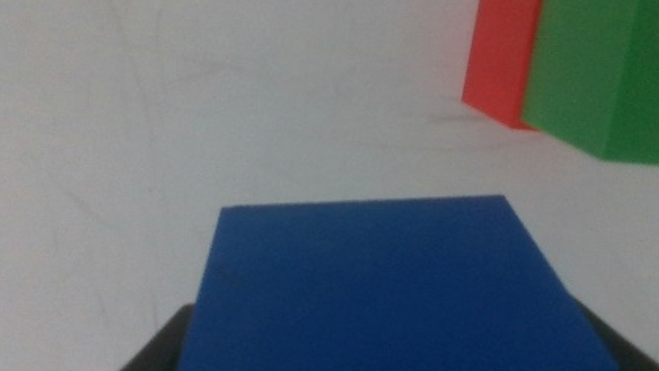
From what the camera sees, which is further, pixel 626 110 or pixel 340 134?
pixel 340 134

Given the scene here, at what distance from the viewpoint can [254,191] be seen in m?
0.257

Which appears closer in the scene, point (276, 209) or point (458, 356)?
point (458, 356)

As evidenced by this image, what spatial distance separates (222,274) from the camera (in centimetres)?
11.2

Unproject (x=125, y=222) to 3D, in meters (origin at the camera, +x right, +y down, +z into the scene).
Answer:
(-0.072, 0.013, 0.255)

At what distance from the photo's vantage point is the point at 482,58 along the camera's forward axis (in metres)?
0.236

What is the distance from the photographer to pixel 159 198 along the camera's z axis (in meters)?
0.254

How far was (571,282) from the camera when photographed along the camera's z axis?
28.1 centimetres

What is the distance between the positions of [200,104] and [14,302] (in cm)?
9.6

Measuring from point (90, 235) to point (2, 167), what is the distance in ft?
0.119

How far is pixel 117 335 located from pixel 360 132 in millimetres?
116

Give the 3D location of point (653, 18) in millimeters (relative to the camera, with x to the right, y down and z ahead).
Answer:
(71, -37, 153)

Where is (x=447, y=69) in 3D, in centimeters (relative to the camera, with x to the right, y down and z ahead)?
(4.2, -4.1, 25.3)

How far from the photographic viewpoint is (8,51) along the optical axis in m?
0.235

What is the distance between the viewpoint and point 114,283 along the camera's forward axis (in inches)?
10.23

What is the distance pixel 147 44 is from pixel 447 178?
116mm

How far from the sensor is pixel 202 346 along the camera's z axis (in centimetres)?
9.4

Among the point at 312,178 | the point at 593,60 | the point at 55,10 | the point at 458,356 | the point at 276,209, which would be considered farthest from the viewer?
the point at 312,178

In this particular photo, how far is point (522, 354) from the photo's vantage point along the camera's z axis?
0.092 m

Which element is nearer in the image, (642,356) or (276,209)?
(642,356)

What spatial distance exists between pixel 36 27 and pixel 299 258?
0.160 meters

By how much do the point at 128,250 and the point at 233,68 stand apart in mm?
75

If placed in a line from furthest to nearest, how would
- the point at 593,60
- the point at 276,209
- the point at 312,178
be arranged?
the point at 312,178 → the point at 593,60 → the point at 276,209
